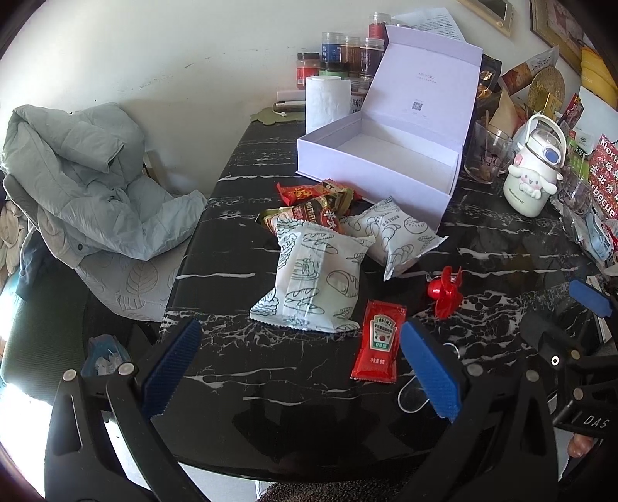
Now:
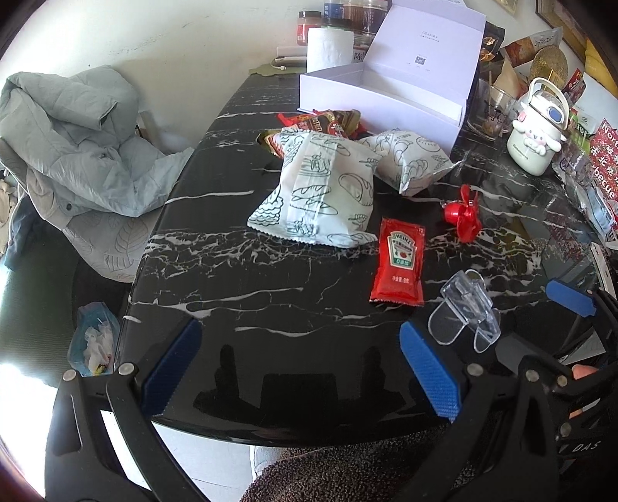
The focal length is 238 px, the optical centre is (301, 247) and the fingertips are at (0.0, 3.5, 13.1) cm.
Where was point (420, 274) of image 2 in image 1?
[396, 354]
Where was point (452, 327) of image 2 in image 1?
[418, 399]
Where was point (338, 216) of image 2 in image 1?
[325, 314]
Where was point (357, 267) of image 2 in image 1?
[342, 349]
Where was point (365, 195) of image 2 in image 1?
[351, 288]
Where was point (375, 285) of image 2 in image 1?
[356, 365]
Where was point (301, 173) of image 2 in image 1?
[293, 277]
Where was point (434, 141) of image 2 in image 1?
[423, 219]
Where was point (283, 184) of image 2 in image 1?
[278, 287]
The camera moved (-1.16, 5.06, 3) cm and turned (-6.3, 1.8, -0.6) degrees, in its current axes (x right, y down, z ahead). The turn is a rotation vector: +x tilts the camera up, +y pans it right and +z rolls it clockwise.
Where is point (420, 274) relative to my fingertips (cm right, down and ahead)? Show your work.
Match in image 1: (396, 354)
Lens distortion: too large to triangulate
Depth ~ 15.0 cm
Right of the camera ~ 8.3 cm
Down from the camera ~ 1.9 cm
From the fingertips = (right, down, depth) - fingertips = (8.3, 1.9, 15.0) - (0.0, 3.5, 13.1) = (8.3, -1.6, 1.9) cm
Between the fingers? no
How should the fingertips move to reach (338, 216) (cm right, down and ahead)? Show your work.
Match in image 1: (325, 314)
Lens distortion: small
Corrected for the turn = (325, 314) rotated by (6.3, -1.8, 0.6) degrees = (316, 287)
Disparity in y = 287 - 216 = 71 px
Pixels from centre = 287 - 247 = 40 px
Depth = (focal length * move down - pixels from centre * move ahead) / disparity = (238 * 5.06 - 40 * 3) / 71 = (1204.28 - 120) / 71 = 1084.28 / 71 = 15.3 cm
Right of the camera = (x - centre x) * depth / focal length = (338 - 301) * 15.3 / 238 = 2.4 cm
Down from the camera = (y - centre y) * depth / focal length = (216 - 247) * 15.3 / 238 = -2.0 cm
From the fingertips = (right, down, depth) - fingertips = (2.4, -2.0, 15.3) - (0.0, 3.5, 13.1) = (2.4, -5.5, 2.2) cm
Between the fingers? no
